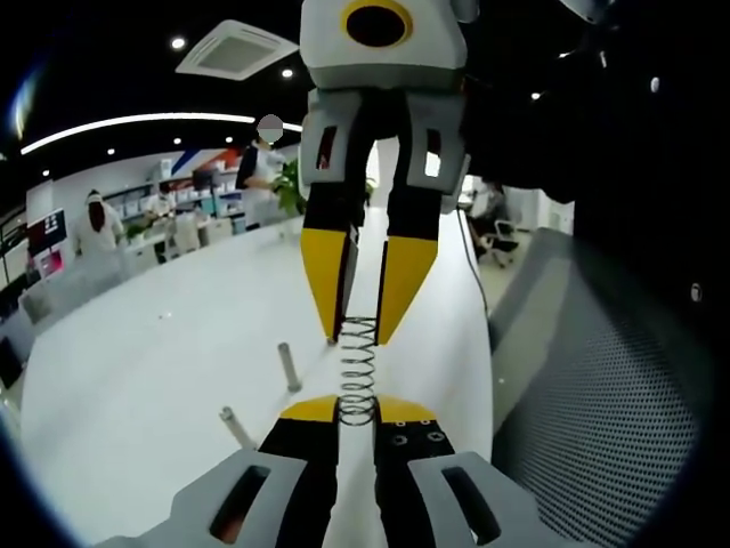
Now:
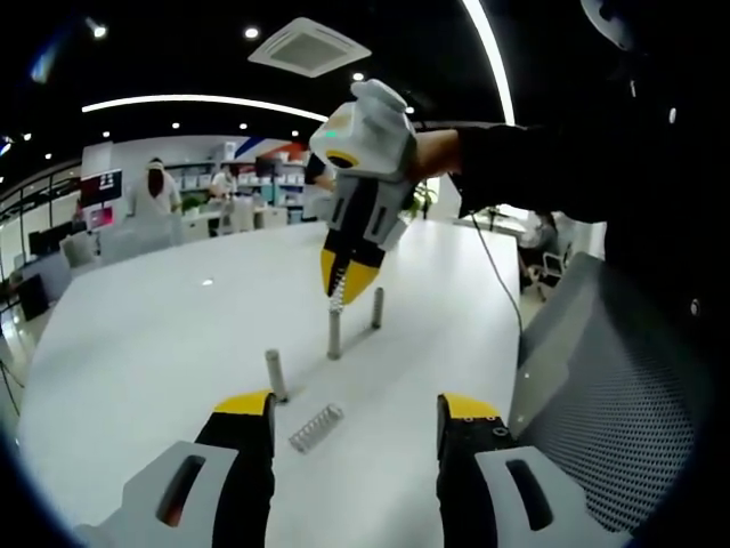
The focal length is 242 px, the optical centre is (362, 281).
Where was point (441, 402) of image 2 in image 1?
on the gripper
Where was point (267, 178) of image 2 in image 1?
[206, 190]
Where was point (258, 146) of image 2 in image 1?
[194, 159]
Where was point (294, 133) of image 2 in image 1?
[228, 139]
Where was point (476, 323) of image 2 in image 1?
[438, 314]
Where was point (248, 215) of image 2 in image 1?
[192, 232]
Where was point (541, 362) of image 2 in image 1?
[515, 344]
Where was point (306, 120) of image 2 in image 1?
[238, 124]
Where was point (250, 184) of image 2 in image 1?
[190, 199]
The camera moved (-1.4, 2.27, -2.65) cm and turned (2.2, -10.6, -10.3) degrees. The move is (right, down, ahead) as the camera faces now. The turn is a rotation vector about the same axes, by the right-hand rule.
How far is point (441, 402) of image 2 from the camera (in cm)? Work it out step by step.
Same point in image 1: it moves with the camera, so can't triangulate
Depth by eye ≈ 9.7 cm
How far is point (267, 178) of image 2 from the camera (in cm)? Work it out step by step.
Same point in image 1: (206, 190)
Lens distortion: too large to triangulate
Depth by eye ≈ 370.9 cm
